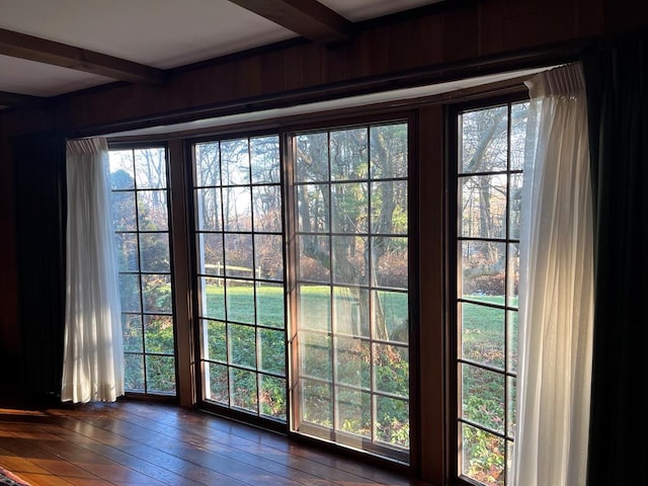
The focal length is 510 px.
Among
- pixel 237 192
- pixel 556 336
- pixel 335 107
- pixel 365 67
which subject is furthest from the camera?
pixel 237 192

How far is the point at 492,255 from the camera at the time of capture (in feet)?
8.34

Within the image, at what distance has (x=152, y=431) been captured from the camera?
3.51 meters

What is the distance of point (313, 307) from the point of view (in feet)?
10.7

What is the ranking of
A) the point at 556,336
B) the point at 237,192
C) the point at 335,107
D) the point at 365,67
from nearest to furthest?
1. the point at 556,336
2. the point at 365,67
3. the point at 335,107
4. the point at 237,192

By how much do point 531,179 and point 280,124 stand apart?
5.35ft

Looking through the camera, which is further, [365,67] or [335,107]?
[335,107]

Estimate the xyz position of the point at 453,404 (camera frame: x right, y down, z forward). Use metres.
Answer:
(0.70, 0.87, 2.75)

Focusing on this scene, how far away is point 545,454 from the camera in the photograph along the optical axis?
6.77ft

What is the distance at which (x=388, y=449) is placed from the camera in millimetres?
3016

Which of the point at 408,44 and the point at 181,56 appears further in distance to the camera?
the point at 181,56

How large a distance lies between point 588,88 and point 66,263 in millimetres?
3646

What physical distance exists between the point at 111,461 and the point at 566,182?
2.95 m

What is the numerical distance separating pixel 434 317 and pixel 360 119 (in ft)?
3.84

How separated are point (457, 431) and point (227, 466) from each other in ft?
4.45

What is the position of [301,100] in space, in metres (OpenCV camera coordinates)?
(-0.12, -0.76, 2.72)

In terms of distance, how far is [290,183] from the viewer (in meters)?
3.25

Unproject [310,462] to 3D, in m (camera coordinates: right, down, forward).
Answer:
(-0.08, 1.32, 3.08)

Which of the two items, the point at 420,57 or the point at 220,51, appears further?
the point at 220,51

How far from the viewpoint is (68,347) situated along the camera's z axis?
3.90 metres

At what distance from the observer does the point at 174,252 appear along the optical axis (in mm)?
3838

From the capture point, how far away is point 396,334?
293 cm

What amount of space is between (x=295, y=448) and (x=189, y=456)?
654mm
